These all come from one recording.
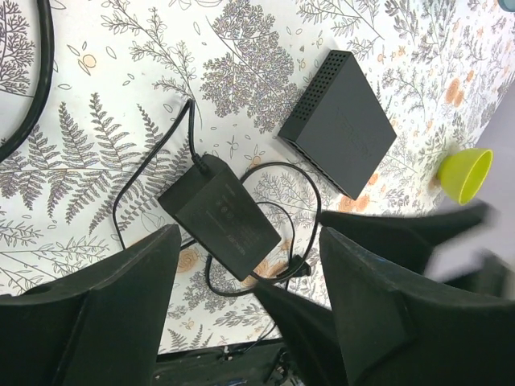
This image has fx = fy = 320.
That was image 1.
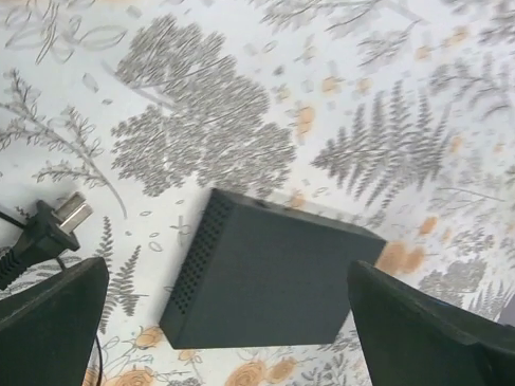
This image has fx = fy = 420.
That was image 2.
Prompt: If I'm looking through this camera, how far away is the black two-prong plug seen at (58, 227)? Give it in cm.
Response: approximately 18.7 cm

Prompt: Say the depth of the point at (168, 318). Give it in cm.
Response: approximately 25.5 cm

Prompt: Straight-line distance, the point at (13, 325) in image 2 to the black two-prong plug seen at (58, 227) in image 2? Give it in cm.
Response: approximately 11.2 cm

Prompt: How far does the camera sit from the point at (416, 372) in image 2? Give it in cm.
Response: approximately 9.5 cm

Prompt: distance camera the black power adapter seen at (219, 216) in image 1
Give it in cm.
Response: approximately 25.3 cm

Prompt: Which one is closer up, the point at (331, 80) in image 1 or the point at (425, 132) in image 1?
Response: the point at (331, 80) in image 1

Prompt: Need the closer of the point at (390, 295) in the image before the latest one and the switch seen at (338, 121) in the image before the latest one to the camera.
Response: the point at (390, 295) in the image before the latest one

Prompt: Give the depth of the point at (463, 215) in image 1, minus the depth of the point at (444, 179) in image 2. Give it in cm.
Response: -18.6 cm

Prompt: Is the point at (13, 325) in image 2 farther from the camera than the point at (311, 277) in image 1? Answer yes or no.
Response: no

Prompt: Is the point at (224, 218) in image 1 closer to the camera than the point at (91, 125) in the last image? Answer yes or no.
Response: no

